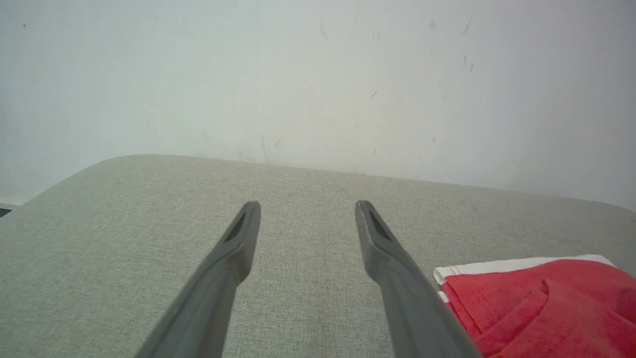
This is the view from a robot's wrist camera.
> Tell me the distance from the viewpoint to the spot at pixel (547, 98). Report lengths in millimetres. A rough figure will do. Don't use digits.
Four hundred ninety-seven millimetres.
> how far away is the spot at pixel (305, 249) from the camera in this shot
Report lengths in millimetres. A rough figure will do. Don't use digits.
Two hundred fifty-one millimetres.
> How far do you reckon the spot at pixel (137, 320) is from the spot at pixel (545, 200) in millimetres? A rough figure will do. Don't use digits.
Six hundred six millimetres.
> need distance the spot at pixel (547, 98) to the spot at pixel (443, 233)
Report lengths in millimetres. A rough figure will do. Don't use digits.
Four hundred fifty-one millimetres.
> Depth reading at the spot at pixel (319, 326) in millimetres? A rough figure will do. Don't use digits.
One hundred eighty-seven millimetres.
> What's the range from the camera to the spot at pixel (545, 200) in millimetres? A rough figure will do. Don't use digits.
Four hundred twenty-nine millimetres.
